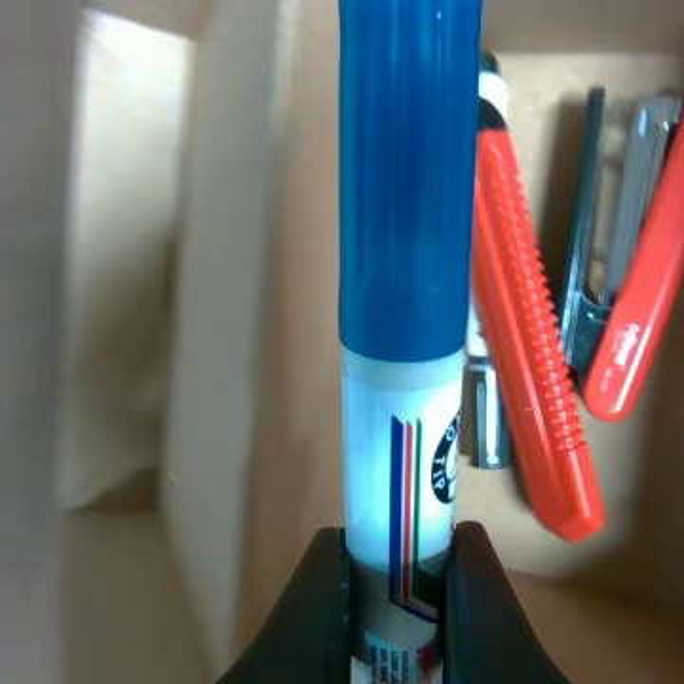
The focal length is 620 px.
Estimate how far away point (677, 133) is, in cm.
18.9
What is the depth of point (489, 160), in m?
0.193
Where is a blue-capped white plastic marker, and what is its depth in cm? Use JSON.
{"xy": [411, 50], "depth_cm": 6.5}
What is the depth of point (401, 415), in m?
0.074
